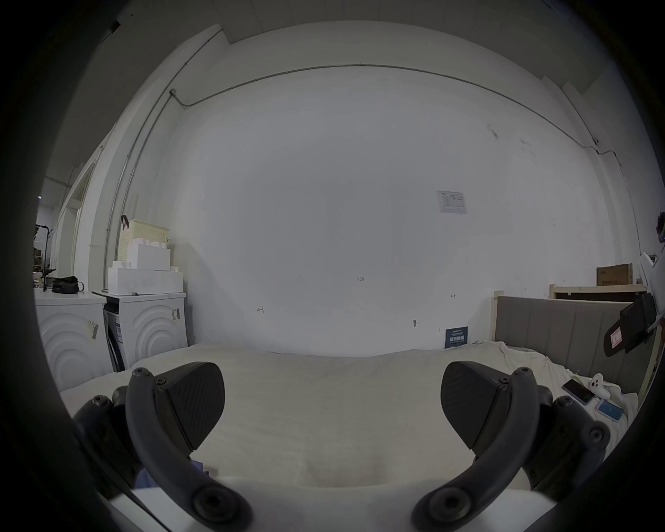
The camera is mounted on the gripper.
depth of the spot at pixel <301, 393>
0.64 metres
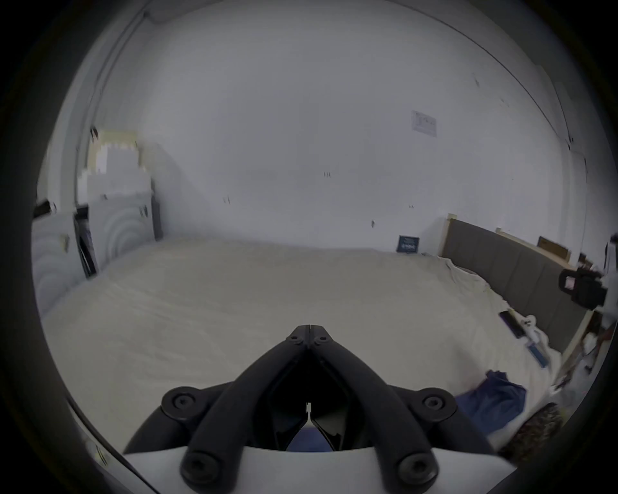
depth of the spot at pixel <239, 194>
1.09 metres
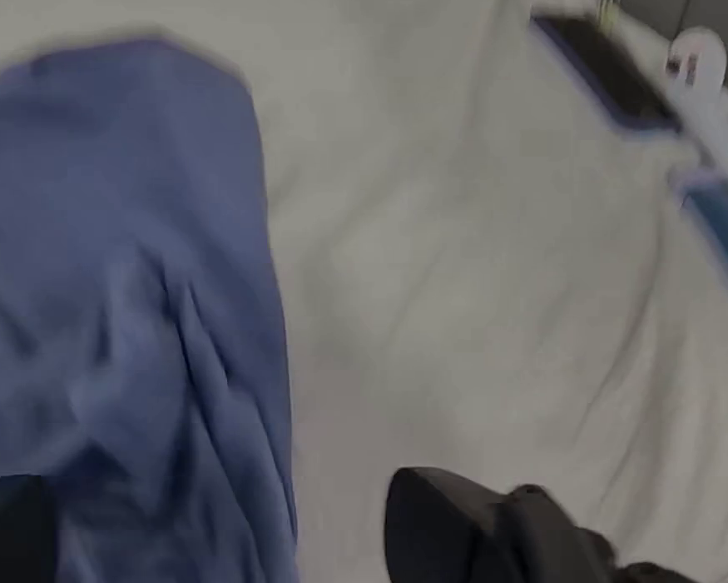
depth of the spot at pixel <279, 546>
0.15 metres
